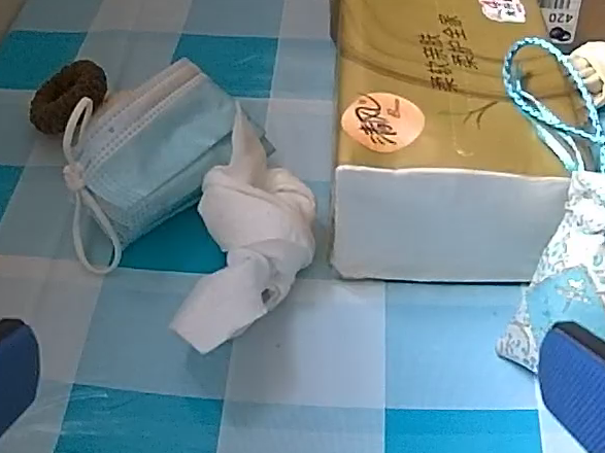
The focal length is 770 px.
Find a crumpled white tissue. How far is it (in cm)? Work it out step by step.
Pixel: (251, 253)
Edges: (205, 227), (313, 251)
Apparent span = √((313 - 205)² + (251 - 227)²) = 111 px
Real span ≈ 4.2 cm
Distance from the camera = focal length × real span / apparent span = 770 × 4.2 / 111 = 29.1 cm
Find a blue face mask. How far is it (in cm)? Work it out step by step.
Pixel: (148, 155)
Edges: (98, 109), (182, 211)
Apparent span = √((182 - 98)² + (211 - 109)²) = 132 px
Real span ≈ 5.4 cm
Distance from the camera = focal length × real span / apparent span = 770 × 5.4 / 132 = 31.5 cm
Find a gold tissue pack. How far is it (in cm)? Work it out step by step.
Pixel: (443, 125)
Edges: (338, 128), (539, 135)
Apparent span = √((539 - 338)² + (135 - 128)²) = 201 px
Real span ≈ 7.5 cm
Distance from the camera = focal length × real span / apparent span = 770 × 7.5 / 201 = 28.7 cm
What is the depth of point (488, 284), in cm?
29.8
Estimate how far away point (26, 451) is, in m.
0.243
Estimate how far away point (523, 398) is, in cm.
25.8
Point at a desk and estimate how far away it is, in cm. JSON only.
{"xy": [299, 444], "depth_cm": 24.7}
